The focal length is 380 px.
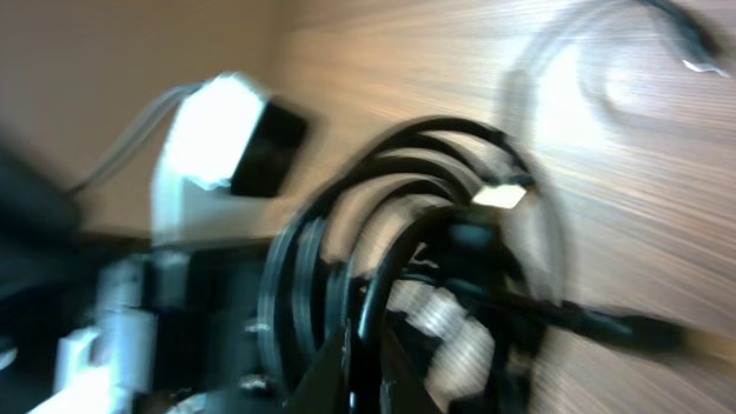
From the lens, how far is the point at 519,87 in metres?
0.32

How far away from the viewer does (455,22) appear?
1.282 ft

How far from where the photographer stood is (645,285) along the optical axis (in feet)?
0.79

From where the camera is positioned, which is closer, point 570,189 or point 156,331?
point 156,331

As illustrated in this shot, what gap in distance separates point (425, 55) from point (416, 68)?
1.9 cm

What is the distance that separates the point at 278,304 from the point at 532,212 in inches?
10.42

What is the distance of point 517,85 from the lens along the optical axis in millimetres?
325

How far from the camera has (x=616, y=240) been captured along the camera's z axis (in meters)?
0.26

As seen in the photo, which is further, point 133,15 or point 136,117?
point 136,117

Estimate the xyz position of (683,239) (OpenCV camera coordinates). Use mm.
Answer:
(187, 19, 226)

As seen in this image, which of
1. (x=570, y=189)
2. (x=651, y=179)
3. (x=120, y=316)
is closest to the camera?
(x=120, y=316)

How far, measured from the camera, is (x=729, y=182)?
0.21m

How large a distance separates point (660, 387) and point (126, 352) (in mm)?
285

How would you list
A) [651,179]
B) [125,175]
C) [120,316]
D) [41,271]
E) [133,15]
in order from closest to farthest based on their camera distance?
1. [120,316]
2. [41,271]
3. [651,179]
4. [133,15]
5. [125,175]

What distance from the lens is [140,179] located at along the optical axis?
77.1 cm

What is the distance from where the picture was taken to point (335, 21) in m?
0.62

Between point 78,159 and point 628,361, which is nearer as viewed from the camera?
point 628,361

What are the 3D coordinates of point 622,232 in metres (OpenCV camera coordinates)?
(0.169, 0.017, 0.254)

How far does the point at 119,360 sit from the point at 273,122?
0.10m

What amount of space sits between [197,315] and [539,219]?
262 millimetres

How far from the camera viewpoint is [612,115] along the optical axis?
0.858 ft

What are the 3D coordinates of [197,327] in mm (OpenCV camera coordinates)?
(-59, 42, 131)

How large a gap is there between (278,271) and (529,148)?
274 millimetres
